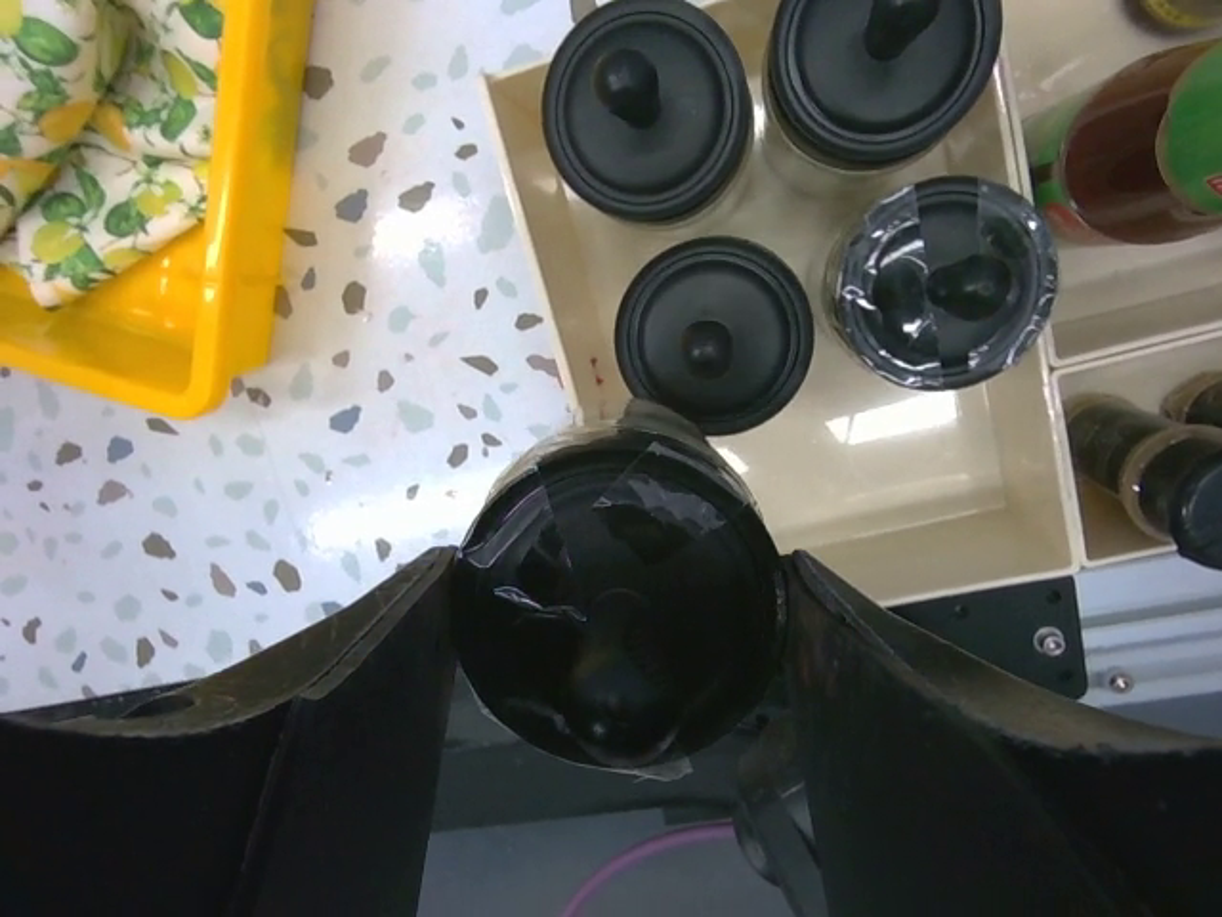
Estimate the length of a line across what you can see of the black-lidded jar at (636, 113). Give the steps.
Actual span ≈ 6.0 cm
Edge pixels: (543, 113), (751, 113)
Span in pixels = 751 - 543 = 208 px
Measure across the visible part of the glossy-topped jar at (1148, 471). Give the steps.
Actual span ≈ 3.9 cm
Edge pixels: (1133, 522), (1166, 418)
Span in pixels = sqrt((1166 - 1133)^2 + (522 - 418)^2) = 109 px
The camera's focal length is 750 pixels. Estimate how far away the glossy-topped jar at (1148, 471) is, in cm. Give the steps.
Distance from the camera = focal length * actual span / span in pixels = 750 * 3.9 / 109 = 26.8 cm
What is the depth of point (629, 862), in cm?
41.2
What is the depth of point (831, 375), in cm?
33.4
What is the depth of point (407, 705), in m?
0.11
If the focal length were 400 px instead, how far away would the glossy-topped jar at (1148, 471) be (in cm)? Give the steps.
Distance from the camera = focal length * actual span / span in pixels = 400 * 3.9 / 109 = 14.3 cm
